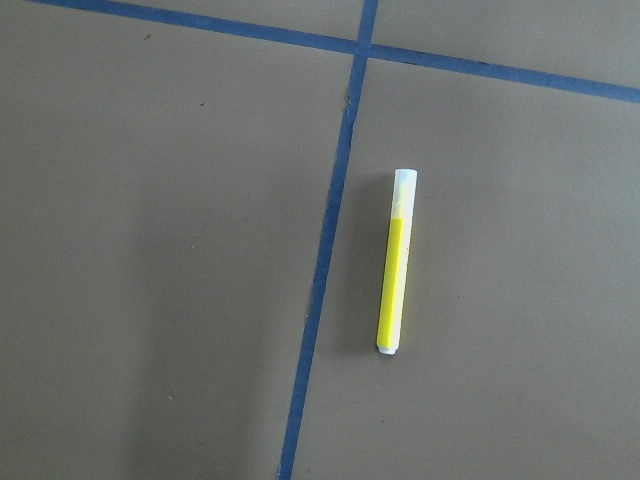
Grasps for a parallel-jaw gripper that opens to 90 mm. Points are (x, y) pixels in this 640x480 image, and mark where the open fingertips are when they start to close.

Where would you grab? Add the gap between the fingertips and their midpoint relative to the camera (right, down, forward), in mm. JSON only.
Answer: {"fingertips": [[369, 258], [421, 264]], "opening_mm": 38, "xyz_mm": [54, 17, 336]}

